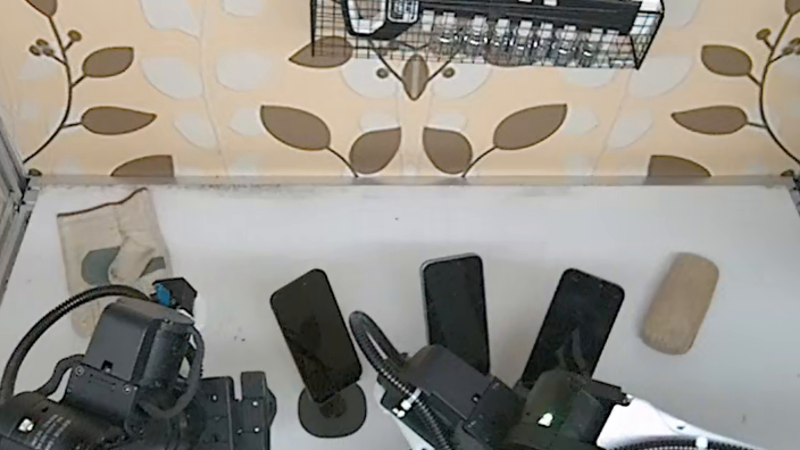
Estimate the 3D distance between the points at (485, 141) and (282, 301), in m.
0.470
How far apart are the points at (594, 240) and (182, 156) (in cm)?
61.2
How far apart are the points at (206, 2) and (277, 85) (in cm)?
14.7
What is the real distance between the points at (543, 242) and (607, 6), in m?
0.424
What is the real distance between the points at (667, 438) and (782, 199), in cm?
84.5
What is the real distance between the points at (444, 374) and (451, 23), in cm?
44.3
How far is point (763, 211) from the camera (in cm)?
121.1
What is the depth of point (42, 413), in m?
0.511
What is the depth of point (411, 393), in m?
0.588
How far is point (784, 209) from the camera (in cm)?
121.1
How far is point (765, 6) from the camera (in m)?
1.034
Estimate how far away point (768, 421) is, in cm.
98.4
